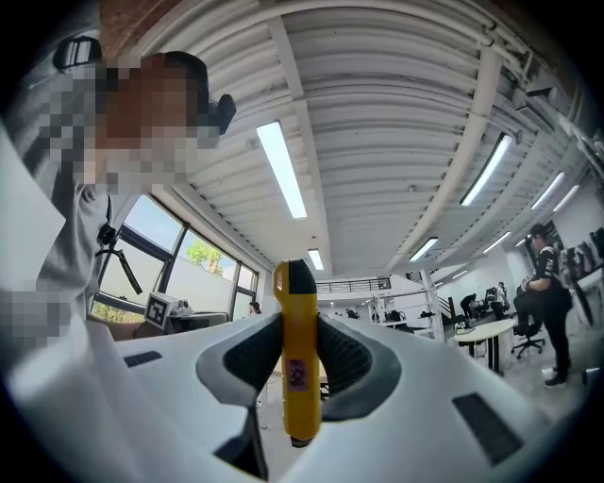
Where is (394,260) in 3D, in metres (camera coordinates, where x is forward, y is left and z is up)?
(3.686, -2.732, -0.433)

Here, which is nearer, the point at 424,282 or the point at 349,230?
the point at 349,230

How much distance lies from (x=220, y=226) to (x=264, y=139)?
76.52 inches

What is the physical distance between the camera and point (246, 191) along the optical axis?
6.347 ft

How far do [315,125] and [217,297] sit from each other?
10.964 feet

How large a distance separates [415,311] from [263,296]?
712.1 cm

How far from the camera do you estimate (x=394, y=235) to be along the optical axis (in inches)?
110.96

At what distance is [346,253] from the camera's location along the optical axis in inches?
143.25

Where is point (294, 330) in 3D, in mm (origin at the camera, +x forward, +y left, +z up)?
(93, 4, -60)

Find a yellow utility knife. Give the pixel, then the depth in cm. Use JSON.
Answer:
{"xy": [299, 358], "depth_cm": 8.7}

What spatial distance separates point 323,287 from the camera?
7755 mm

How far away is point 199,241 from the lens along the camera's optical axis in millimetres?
2407

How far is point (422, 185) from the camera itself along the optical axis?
163.5 centimetres

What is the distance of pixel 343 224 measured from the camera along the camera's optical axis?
257.3 centimetres

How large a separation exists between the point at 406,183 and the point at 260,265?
378.7cm

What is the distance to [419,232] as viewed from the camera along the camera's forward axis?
2.367m

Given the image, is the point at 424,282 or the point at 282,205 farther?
the point at 424,282

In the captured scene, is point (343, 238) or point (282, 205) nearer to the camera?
point (282, 205)
